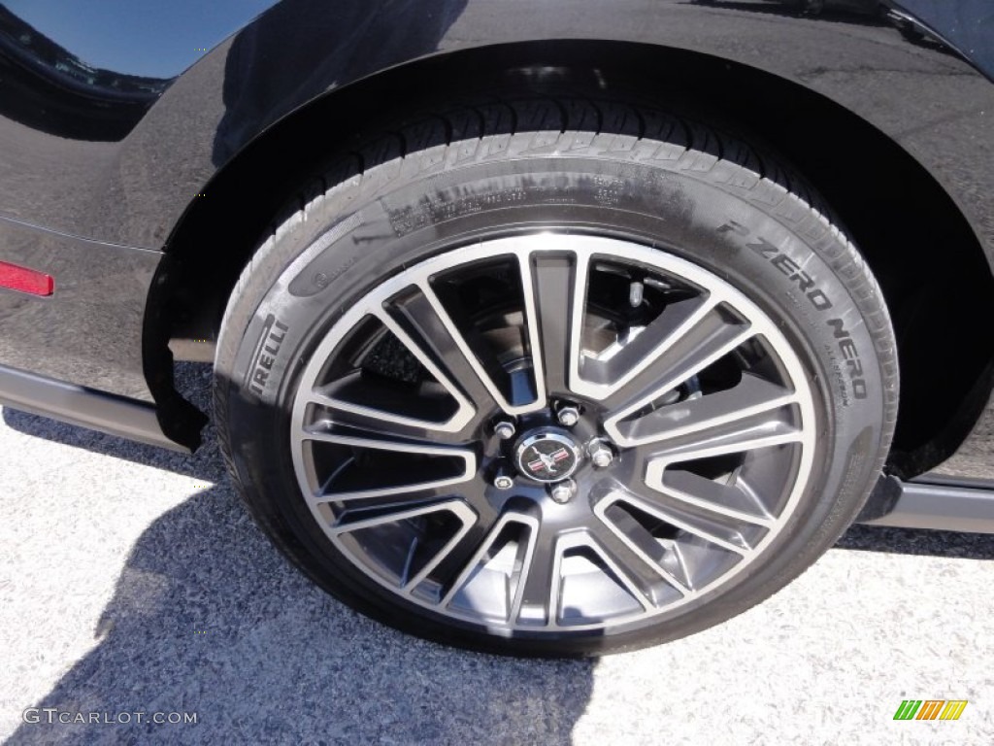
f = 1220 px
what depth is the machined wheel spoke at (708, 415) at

1.3 metres

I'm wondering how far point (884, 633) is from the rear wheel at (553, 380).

0.6 metres

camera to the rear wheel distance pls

1.2 metres

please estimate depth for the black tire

1.1 metres

